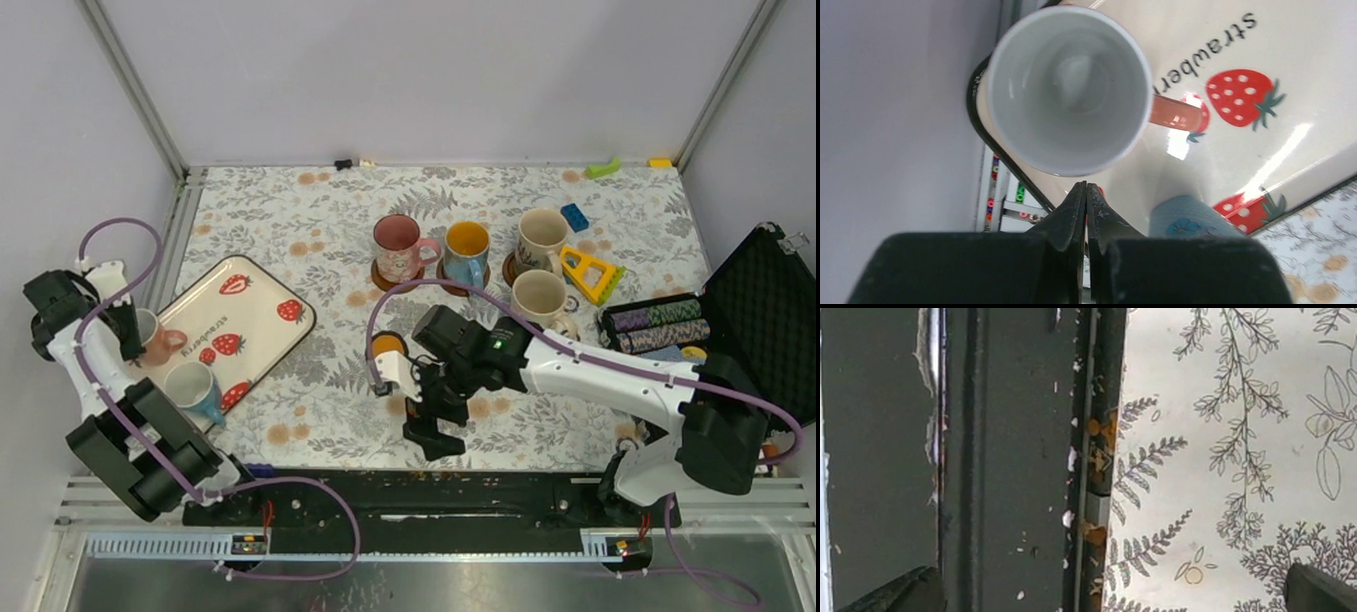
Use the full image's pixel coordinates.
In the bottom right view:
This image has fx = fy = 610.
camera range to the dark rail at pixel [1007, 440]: 26.4 cm
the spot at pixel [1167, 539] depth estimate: 25.1 cm
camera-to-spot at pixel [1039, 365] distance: 25.4 cm
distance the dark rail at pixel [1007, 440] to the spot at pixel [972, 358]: 3.7 cm
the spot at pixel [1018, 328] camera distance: 25.4 cm
